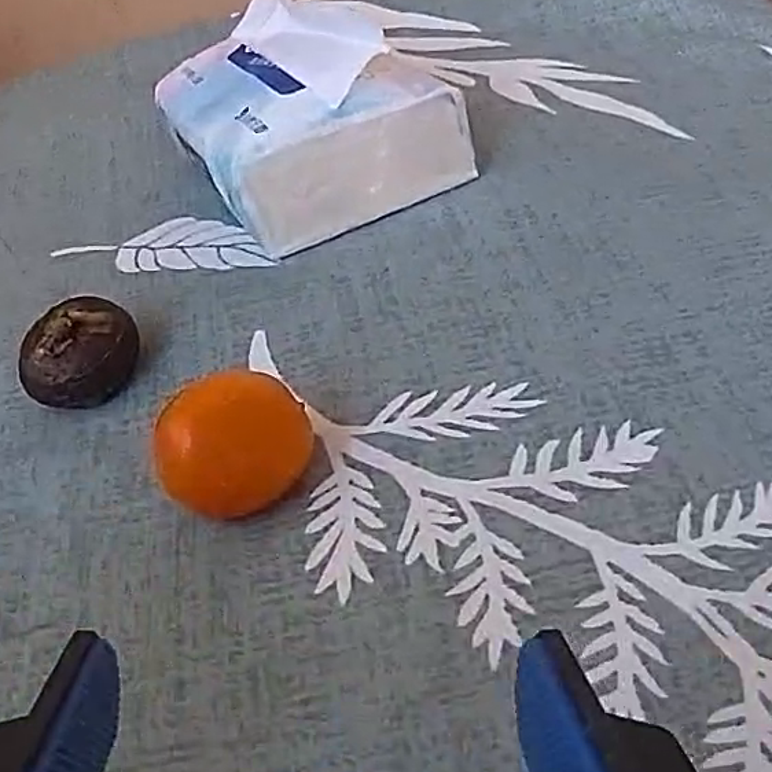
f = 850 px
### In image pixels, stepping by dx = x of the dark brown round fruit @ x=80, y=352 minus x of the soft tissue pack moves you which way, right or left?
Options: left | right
left

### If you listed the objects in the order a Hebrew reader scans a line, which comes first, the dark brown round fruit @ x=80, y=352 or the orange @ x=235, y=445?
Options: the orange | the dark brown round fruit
the orange

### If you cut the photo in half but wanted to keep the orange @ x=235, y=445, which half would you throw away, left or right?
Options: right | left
right

